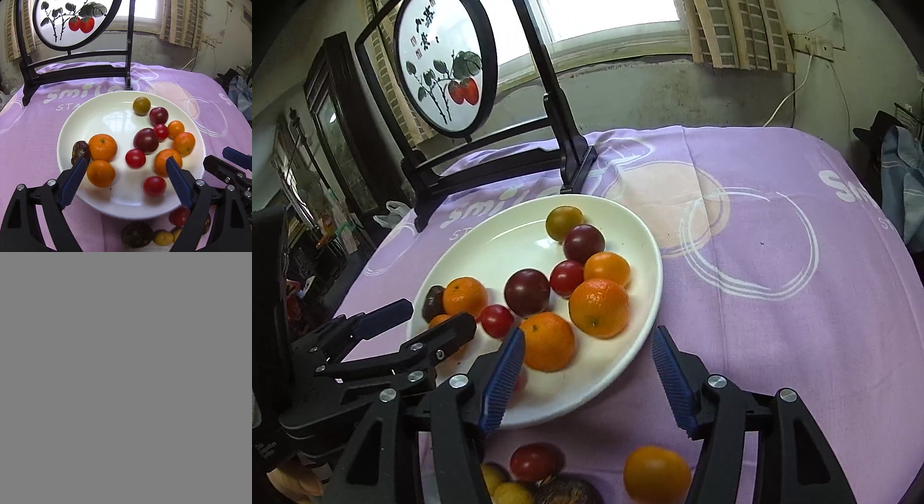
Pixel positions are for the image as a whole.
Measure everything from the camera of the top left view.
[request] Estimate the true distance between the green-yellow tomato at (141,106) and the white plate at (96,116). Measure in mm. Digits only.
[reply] 96
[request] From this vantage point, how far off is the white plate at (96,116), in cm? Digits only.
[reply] 24.6
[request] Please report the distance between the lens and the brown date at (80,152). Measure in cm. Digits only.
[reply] 15.3
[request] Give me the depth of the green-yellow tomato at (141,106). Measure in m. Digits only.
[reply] 0.243
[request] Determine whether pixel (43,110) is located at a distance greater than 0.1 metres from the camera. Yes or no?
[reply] yes
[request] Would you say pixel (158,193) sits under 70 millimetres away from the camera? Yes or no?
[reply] no
